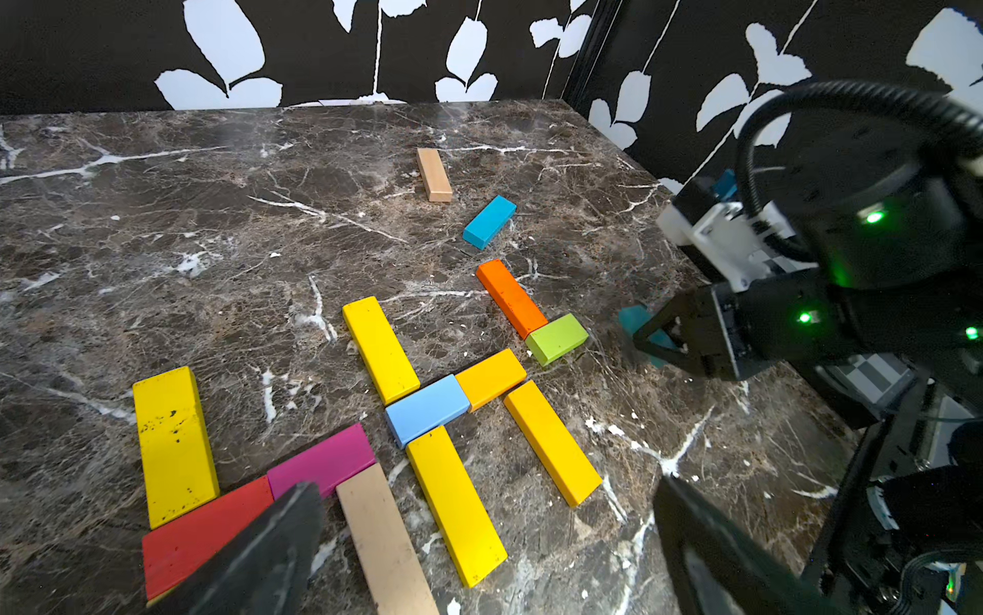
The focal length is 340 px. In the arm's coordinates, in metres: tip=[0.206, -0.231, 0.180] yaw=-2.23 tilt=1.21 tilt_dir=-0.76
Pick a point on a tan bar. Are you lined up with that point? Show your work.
Tan bar: pixel (387, 556)
Going straight down, the gripper lands at: (416, 565)
Error right in the picture: about -0.018 m
Error up in the picture: about 0.004 m
Picture right, in the arm's axes = (cos(yaw), sin(yaw)) = (cos(-2.23), sin(-2.23)) = (-0.612, -0.790)
Picture up, in the arm's axes = (-sin(yaw), cos(yaw)) = (0.790, -0.612)
Move = error right * picture right + error up * picture up = -0.018 * (-0.612, -0.790) + 0.004 * (0.790, -0.612) = (0.014, 0.012) m
Target = tip + move = (0.206, -0.231) + (0.014, 0.012) = (0.220, -0.219) m
Distance to move = sqrt(0.014^2 + 0.012^2) = 0.018 m
Lined up (within 0.02 m)? 0.018 < 0.02, so yes
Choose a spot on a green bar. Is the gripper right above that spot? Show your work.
Green bar: pixel (558, 336)
Going straight down, the gripper lands at: (416, 565)
Error right in the picture: about 0.118 m
Error up in the picture: about 0.175 m
Picture right, in the arm's axes = (cos(yaw), sin(yaw)) = (cos(-2.23), sin(-2.23)) = (-0.612, -0.790)
Picture up, in the arm's axes = (-sin(yaw), cos(yaw)) = (0.790, -0.612)
Move = error right * picture right + error up * picture up = 0.118 * (-0.612, -0.790) + 0.175 * (0.790, -0.612) = (0.066, -0.200) m
Target = tip + move = (0.206, -0.231) + (0.066, -0.200) = (0.272, -0.431) m
Distance to move = sqrt(0.066^2 + (-0.200)^2) = 0.211 m
Lined up (within 0.02 m)? 0.211 >= 0.02, so no
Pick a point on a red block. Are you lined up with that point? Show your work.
Red block: pixel (182, 543)
Going straight down, the gripper lands at: (416, 565)
Error right in the picture: about -0.127 m
Error up in the picture: about 0.005 m
Picture right, in the arm's axes = (cos(yaw), sin(yaw)) = (cos(-2.23), sin(-2.23)) = (-0.612, -0.790)
Picture up, in the arm's axes = (-sin(yaw), cos(yaw)) = (0.790, -0.612)
Move = error right * picture right + error up * picture up = -0.127 * (-0.612, -0.790) + 0.005 * (0.790, -0.612) = (0.082, 0.097) m
Target = tip + move = (0.206, -0.231) + (0.082, 0.097) = (0.288, -0.134) m
Distance to move = sqrt(0.082^2 + 0.097^2) = 0.127 m
Lined up (within 0.02 m)? 0.127 >= 0.02, so no
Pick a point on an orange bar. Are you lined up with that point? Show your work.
Orange bar: pixel (524, 314)
Going straight down, the gripper lands at: (416, 565)
Error right in the picture: about 0.083 m
Error up in the picture: about 0.193 m
Picture right, in the arm's axes = (cos(yaw), sin(yaw)) = (cos(-2.23), sin(-2.23)) = (-0.612, -0.790)
Picture up, in the arm's axes = (-sin(yaw), cos(yaw)) = (0.790, -0.612)
Move = error right * picture right + error up * picture up = 0.083 * (-0.612, -0.790) + 0.193 * (0.790, -0.612) = (0.102, -0.184) m
Target = tip + move = (0.206, -0.231) + (0.102, -0.184) = (0.308, -0.415) m
Distance to move = sqrt(0.102^2 + (-0.184)^2) = 0.210 m
Lined up (within 0.02 m)? 0.210 >= 0.02, so no
